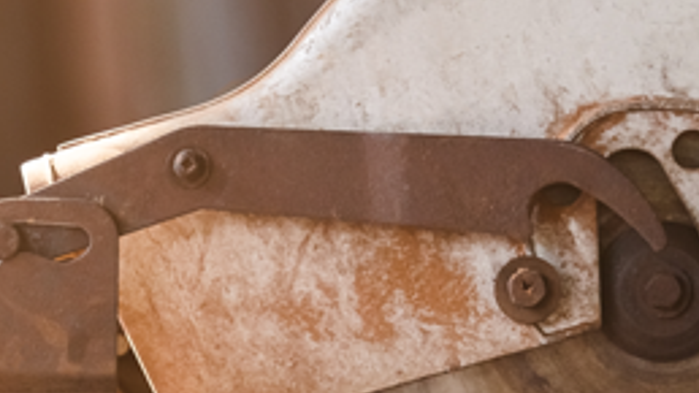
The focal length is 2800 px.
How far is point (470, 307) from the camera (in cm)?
119.5
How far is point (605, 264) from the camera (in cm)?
119.8
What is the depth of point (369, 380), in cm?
119.9
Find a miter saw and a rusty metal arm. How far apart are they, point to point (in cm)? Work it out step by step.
Miter saw: pixel (507, 329), depth ≈ 119.2 cm
Rusty metal arm: pixel (353, 180), depth ≈ 119.0 cm
Gap across the image ≈ 9.1 cm
Depth gap = 119.2 − 119.0 = 0.2 cm
Total distance = √(gap across the image² + depth gap²) = √(9.1² + 0.2²) = 9.1 cm
